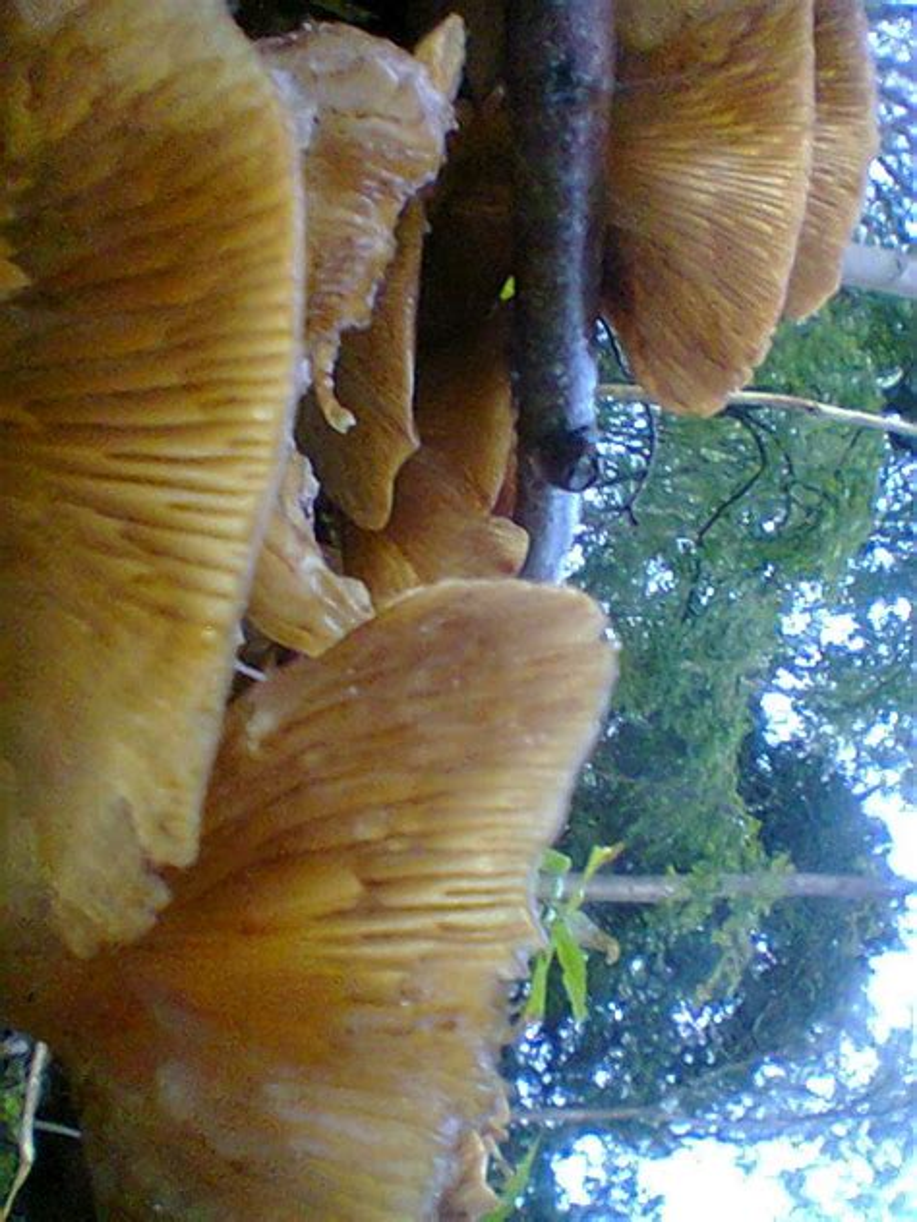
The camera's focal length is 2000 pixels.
Q1. Report the point-to-point distance between the green foliage @ column 567, row 936 and the green leaf @ column 571, row 967.
A1. about 0.4 inches

Q2. For a two-finger grasp, how wide is the green leaf @ column 571, row 967?
A2. about 0.2 inches

